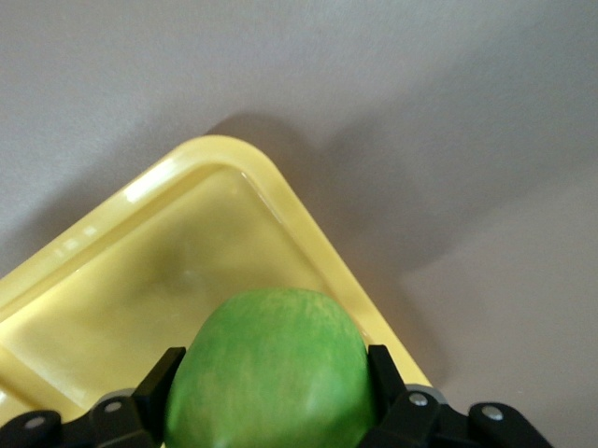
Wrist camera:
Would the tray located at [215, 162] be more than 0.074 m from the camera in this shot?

yes

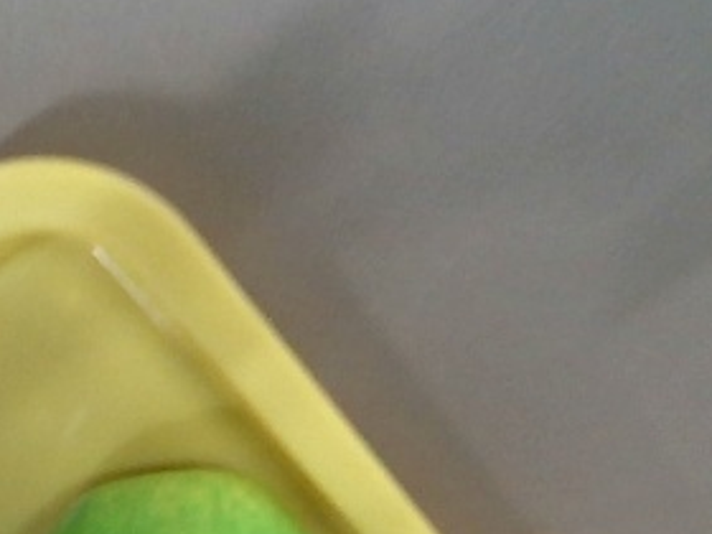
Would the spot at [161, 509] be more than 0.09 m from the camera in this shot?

yes

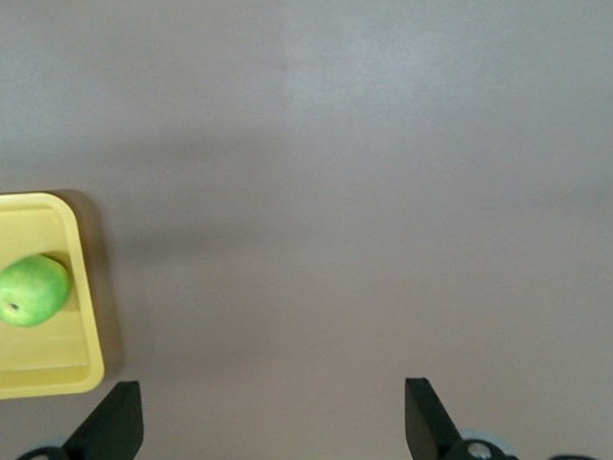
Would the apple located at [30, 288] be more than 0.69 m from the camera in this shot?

no

